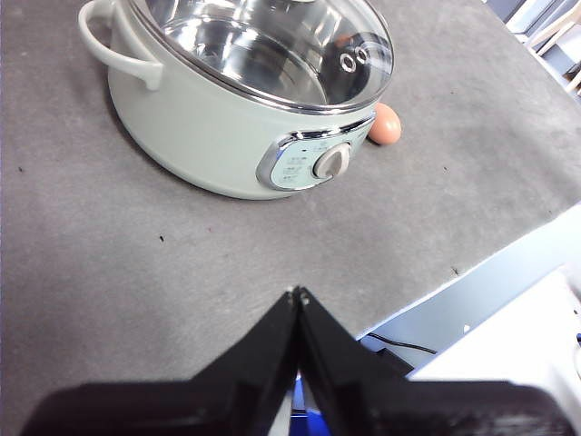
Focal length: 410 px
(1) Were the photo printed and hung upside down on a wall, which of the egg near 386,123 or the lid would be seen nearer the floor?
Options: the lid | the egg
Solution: the lid
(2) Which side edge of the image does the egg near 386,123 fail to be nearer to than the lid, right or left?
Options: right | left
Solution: left
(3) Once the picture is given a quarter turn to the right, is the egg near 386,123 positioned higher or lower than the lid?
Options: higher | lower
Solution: lower
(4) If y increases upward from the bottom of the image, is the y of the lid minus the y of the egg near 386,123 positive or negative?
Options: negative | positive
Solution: positive
